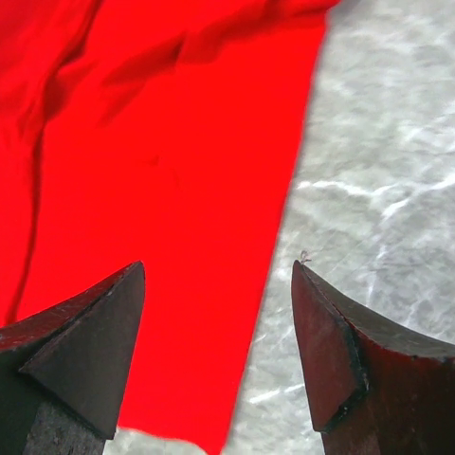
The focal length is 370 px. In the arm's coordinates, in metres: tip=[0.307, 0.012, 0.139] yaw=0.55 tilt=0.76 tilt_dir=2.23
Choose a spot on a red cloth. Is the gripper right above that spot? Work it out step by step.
Red cloth: at (119, 133)
Spot straight below the gripper: (241, 230)
Offset right in the picture: about -0.088 m
Offset up in the picture: about 0.070 m
Picture right, in the arm's axes = (cos(yaw), sin(yaw)) = (cos(0.55), sin(0.55)) = (0.853, 0.523)
Picture up, in the arm's axes = (-sin(yaw), cos(yaw)) = (-0.523, 0.853)
Move = offset right * picture right + offset up * picture up = -0.088 * (0.853, 0.523) + 0.070 * (-0.523, 0.853) = (-0.112, 0.014) m
Target = tip + move = (0.307, 0.012) + (-0.112, 0.014) = (0.195, 0.026) m
Length of the move = sqrt((-0.112)^2 + 0.014^2) = 0.113 m
Lined up (within 0.02 m)? 0.113 >= 0.02, so no
